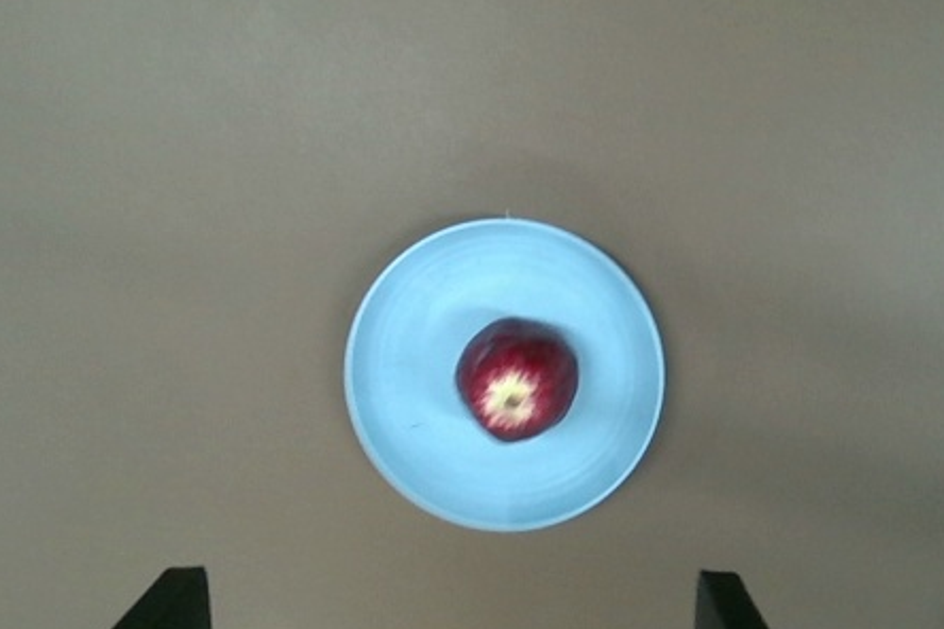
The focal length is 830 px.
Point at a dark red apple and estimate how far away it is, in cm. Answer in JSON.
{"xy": [519, 368], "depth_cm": 45.4}
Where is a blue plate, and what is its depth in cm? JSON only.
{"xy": [477, 273], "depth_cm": 52.5}
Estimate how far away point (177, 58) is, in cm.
52.6
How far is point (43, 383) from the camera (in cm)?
56.6
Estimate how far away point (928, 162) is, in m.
0.502
